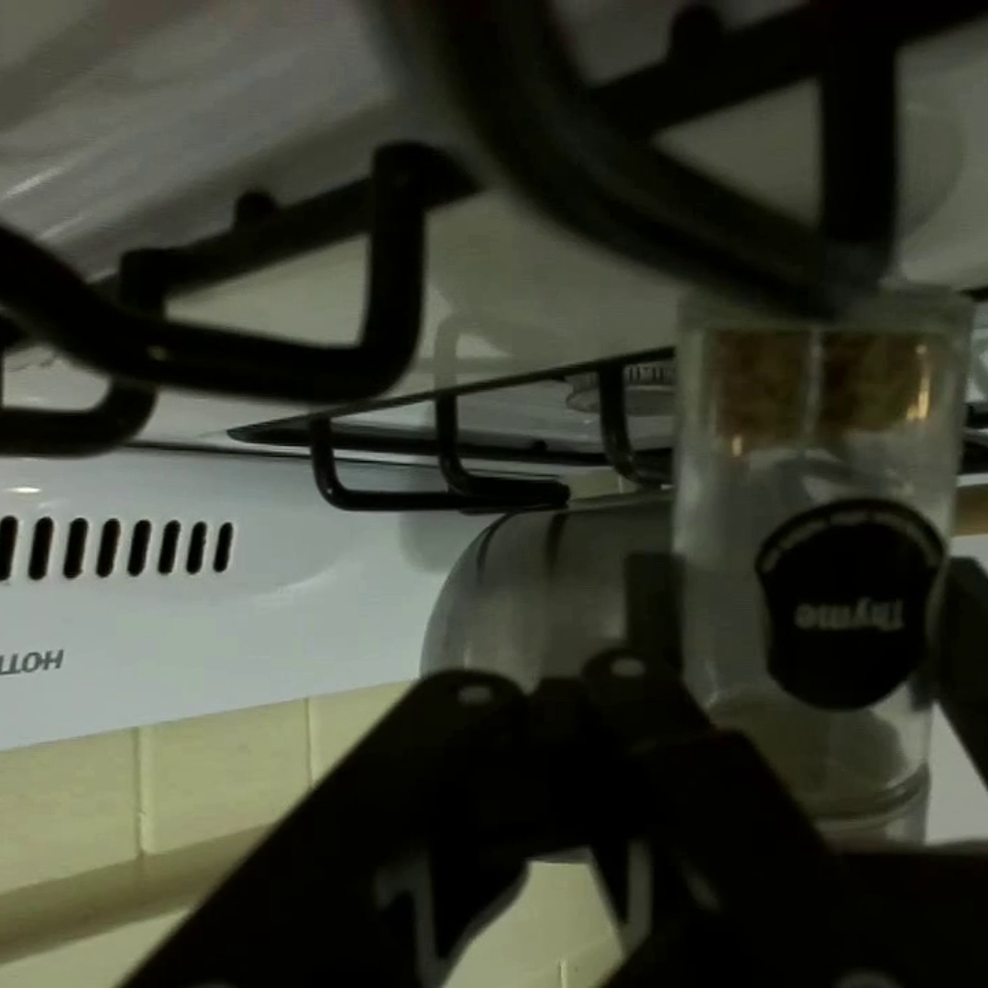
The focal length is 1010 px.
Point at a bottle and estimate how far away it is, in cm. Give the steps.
Location: (822, 402)
Endpoints: (675, 550), (943, 569)
Apparent span = √((943 − 675)² + (569 − 550)²) = 269 px
Real span ≈ 3.8 cm
Depth = focal length × real span ÷ apparent span = 1010 × 3.8 ÷ 269 = 14.3 cm
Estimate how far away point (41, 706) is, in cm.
34.1
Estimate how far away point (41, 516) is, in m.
0.323
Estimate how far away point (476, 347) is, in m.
0.212
